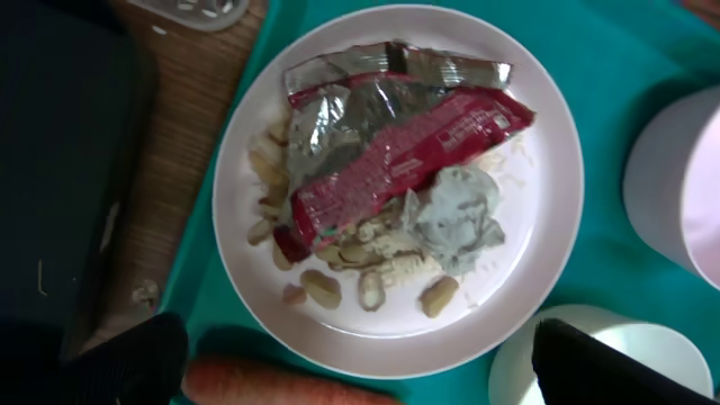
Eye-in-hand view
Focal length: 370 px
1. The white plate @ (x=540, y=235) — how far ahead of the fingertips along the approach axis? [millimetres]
About 105 millimetres.
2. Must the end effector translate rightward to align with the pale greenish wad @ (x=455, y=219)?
Yes.
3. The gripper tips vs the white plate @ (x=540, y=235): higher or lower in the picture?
Lower.
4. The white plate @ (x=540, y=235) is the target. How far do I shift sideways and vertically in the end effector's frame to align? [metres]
Right: 0.101 metres and down: 0.034 metres.
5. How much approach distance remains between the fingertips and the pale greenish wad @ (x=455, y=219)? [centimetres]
About 5.3 centimetres.
